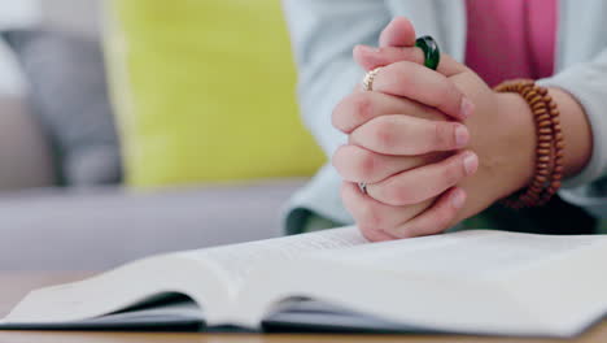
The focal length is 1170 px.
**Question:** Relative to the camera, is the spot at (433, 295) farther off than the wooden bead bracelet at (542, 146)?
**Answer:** no

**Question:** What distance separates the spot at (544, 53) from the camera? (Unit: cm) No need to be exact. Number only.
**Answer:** 66

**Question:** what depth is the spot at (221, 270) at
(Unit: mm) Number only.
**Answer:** 414

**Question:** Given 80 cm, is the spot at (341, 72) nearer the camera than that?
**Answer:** yes

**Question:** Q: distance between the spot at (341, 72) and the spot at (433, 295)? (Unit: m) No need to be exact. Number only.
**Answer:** 0.29

